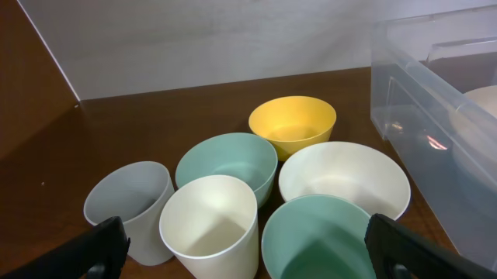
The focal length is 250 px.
My fingers reach the teal cup at column 313, row 245 once I move 5.5 cm right, 10.1 cm down and 8.1 cm forward.
Relative to the gripper, the white bowl at column 338, row 169 is on the right.
In the end effector frame, the vertical misalignment between the approach axis and the container at column 433, row 49 is 3.2 cm up.
For alignment with the container at column 433, row 49, the direction of travel is right.
The along-axis distance from the fingertips to the white bowl at column 338, row 169 works out to 18.0 cm.
